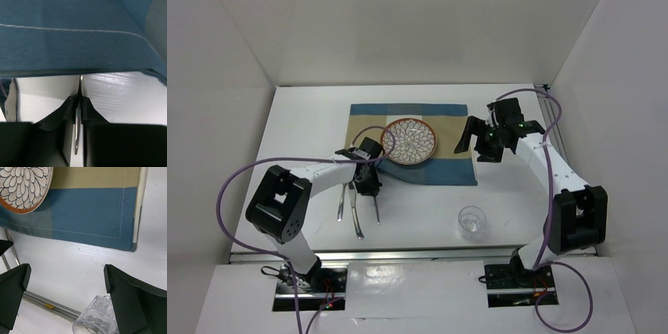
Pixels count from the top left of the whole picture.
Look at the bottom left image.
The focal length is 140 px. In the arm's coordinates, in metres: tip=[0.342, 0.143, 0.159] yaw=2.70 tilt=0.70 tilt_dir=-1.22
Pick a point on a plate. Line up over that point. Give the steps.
Plate: at (20, 184)
Going straight down, the gripper lands at: (107, 235)
Error right in the image: about -0.208 m
Error up in the image: about 0.092 m
Image right, in the arm's axes = (cos(yaw), sin(yaw)) = (cos(2.70), sin(2.70)) = (-0.904, 0.427)
Image up, in the arm's axes = (-sin(yaw), cos(yaw)) = (-0.427, -0.904)
Move = error right * image right + error up * image up = -0.208 * (-0.904, 0.427) + 0.092 * (-0.427, -0.904) = (0.149, -0.172) m
Target = tip + move = (0.342, 0.143) + (0.149, -0.172) = (0.491, -0.029) m
Distance to move = sqrt(0.149^2 + (-0.172)^2) = 0.228 m
Lined up to begin with (within 0.02 m)? 0.228 >= 0.02, so no
